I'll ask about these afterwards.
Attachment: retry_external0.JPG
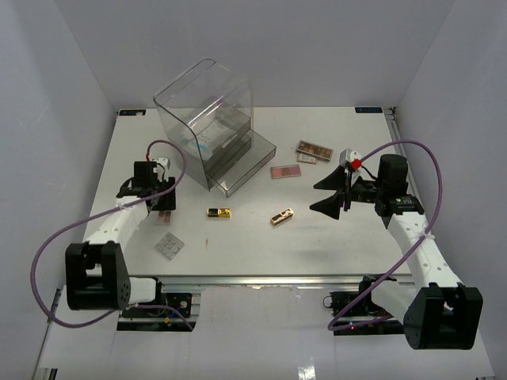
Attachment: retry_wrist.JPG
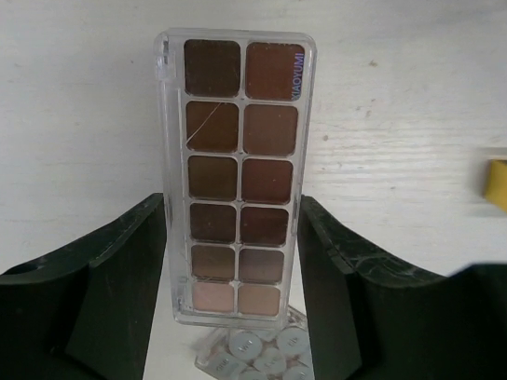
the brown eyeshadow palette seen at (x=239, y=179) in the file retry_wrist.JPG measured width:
50 mm
